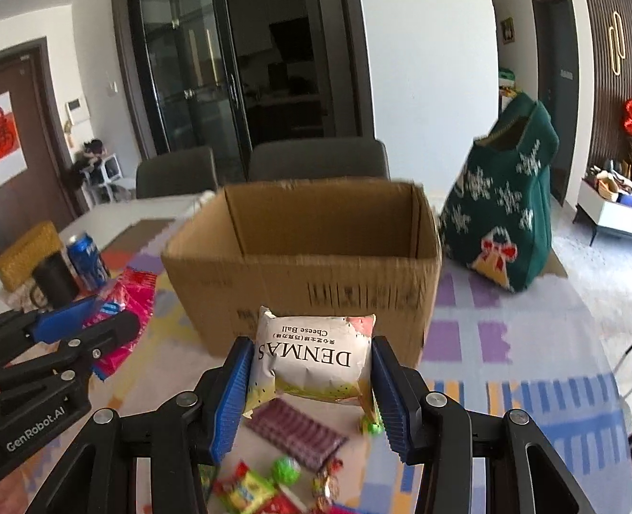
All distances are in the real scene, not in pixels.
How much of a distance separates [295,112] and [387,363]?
138.77 inches

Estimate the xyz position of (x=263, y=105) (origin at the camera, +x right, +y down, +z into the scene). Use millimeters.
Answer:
(-621, -1830, 3179)

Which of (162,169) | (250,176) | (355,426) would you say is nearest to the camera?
(355,426)

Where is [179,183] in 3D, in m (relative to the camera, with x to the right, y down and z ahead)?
(-0.465, -0.252, 0.907)

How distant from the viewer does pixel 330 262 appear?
0.638ft

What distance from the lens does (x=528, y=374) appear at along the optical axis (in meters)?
0.238

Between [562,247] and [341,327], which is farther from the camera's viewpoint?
[562,247]

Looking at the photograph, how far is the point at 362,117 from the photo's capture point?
1.244 metres

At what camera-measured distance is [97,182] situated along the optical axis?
168.3cm

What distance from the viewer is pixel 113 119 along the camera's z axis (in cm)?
157.0

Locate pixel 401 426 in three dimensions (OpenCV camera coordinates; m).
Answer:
(0.023, 0.044, 0.066)

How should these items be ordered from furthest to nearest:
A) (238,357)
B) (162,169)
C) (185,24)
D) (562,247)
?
(562,247), (185,24), (162,169), (238,357)

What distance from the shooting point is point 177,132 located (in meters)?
1.694

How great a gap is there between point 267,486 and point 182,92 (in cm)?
195.7

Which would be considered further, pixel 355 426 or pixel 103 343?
pixel 355 426

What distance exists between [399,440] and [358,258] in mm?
300

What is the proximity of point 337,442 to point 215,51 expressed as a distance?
1799 mm

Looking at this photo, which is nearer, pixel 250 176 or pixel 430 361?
pixel 430 361

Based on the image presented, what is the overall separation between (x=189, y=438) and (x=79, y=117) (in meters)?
2.564

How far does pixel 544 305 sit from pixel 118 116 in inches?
92.32

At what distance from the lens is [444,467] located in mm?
46

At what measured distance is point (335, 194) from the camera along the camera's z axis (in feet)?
1.041

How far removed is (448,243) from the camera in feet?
1.275
